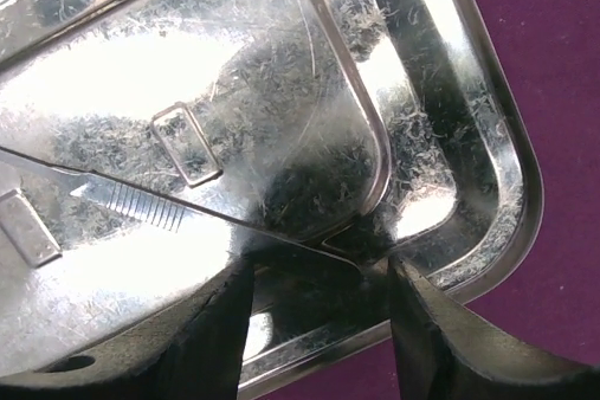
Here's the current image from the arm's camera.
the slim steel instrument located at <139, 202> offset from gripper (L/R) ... left by 5.8 cm
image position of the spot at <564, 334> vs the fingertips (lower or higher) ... lower
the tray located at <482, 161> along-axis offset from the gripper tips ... 2.3 cm
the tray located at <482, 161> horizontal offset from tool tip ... right by 5.1 cm
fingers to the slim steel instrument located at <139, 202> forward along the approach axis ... 1.4 cm
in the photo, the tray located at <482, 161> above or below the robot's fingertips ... above
